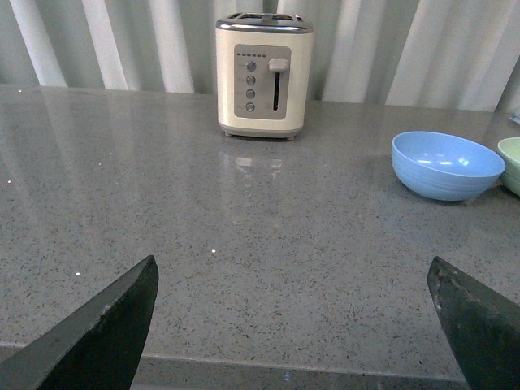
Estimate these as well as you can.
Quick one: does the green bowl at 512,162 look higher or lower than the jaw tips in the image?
higher
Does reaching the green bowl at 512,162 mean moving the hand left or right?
right
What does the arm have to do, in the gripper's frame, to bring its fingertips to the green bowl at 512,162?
right 31.5 cm; down 9.5 cm; forward 30.2 cm
